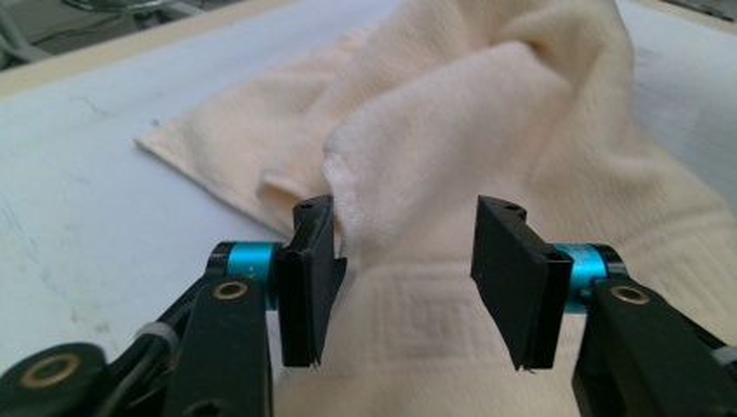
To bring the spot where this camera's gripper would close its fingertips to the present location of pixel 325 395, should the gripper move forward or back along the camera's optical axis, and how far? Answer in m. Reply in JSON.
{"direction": "forward", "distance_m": 0.037}

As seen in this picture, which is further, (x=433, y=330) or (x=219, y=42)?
(x=219, y=42)

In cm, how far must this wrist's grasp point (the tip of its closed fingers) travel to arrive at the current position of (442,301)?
7.5

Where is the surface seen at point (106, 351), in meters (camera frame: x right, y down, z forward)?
(-0.109, 0.059, 0.155)

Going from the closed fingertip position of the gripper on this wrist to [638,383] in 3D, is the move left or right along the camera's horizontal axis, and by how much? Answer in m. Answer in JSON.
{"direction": "right", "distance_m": 0.027}

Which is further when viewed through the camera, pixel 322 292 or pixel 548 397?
pixel 548 397

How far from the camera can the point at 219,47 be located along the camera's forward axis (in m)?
0.322

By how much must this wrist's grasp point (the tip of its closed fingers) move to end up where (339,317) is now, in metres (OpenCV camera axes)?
(-0.023, 0.041, 0.056)

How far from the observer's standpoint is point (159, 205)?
0.679 feet

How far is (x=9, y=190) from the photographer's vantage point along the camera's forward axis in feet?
0.681

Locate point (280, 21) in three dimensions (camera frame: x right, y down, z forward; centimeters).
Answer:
(-8.5, -18.0, 36.1)

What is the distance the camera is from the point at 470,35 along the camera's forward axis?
0.666 ft

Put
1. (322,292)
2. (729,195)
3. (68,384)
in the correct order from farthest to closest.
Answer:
(729,195), (322,292), (68,384)

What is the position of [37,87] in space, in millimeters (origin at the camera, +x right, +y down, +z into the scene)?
(-239, -87, 270)

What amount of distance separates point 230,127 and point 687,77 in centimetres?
39.6

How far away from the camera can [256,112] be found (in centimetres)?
26.6

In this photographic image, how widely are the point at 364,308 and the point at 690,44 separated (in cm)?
44.8

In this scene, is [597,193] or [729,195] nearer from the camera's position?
[597,193]

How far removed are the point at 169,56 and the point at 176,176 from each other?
0.146 meters

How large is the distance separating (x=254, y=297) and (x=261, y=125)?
21.0 cm

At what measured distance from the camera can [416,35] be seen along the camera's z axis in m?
0.203

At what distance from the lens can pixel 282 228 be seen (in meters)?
0.200

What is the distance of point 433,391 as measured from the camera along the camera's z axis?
6.05 inches

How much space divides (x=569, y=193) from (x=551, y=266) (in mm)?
132

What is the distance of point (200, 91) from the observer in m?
0.279

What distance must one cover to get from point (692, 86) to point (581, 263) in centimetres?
37.1

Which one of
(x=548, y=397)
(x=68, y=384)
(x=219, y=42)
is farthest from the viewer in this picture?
(x=219, y=42)
